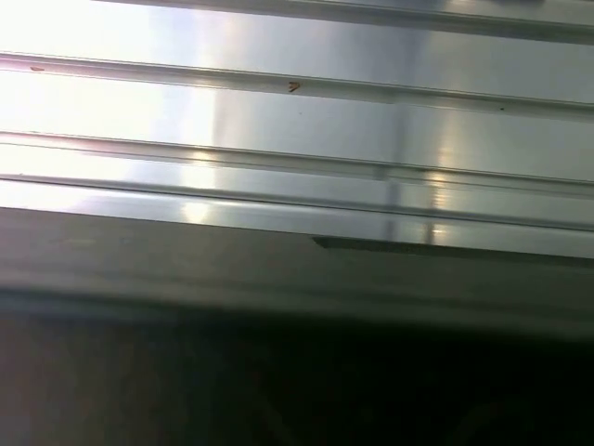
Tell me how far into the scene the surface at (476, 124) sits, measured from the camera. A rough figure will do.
Approx. 8 inches
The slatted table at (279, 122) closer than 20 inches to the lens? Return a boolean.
True
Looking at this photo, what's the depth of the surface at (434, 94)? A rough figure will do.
Approx. 8 inches
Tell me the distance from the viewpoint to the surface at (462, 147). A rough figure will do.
Approx. 8 inches
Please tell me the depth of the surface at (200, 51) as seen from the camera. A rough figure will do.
Approx. 8 inches
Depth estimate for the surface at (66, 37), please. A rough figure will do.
Approx. 7 inches
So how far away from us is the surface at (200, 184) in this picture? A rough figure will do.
Approx. 8 inches
